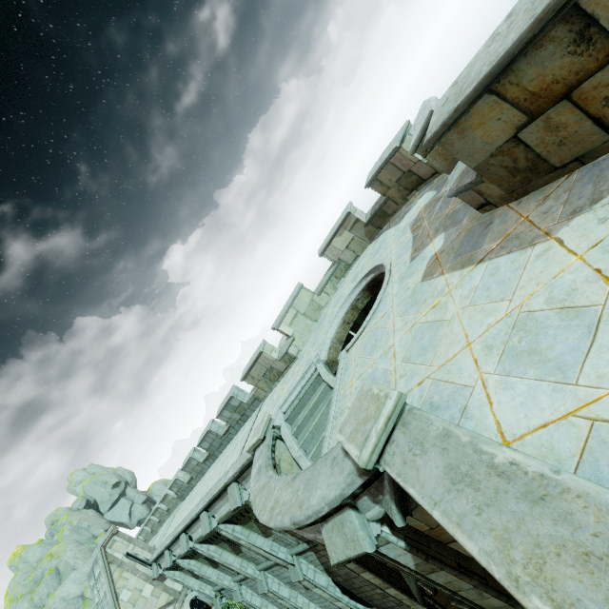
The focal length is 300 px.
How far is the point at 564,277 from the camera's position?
8.78 ft

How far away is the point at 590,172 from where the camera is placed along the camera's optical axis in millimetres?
3098

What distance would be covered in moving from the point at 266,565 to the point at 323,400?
11779mm

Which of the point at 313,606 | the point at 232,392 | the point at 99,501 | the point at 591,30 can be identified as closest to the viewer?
the point at 591,30

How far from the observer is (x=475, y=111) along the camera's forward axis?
3322 mm

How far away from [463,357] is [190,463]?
66.9ft

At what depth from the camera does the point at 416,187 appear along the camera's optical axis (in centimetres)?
929

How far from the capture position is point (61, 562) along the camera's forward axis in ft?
96.0

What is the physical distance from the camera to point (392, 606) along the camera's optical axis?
1310 cm

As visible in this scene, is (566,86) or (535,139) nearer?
(566,86)

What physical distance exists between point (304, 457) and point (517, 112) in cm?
839

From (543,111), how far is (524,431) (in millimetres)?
3010

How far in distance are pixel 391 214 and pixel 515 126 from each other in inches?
300

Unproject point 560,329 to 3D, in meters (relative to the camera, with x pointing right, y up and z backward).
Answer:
(2.05, -0.20, -2.43)

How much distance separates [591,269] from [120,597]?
27272mm

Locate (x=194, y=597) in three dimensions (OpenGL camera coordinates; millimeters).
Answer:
(-7129, -18979, -19750)

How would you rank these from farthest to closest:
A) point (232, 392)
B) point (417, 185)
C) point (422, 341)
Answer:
point (232, 392) → point (417, 185) → point (422, 341)

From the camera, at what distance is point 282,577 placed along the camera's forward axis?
15.4m

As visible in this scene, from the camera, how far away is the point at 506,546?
5.87ft

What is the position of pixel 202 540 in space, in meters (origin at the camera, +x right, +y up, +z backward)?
(-5.10, -11.75, -15.19)

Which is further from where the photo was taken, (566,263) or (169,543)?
(169,543)

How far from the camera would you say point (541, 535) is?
1.67 m

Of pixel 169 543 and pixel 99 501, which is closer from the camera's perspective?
pixel 169 543
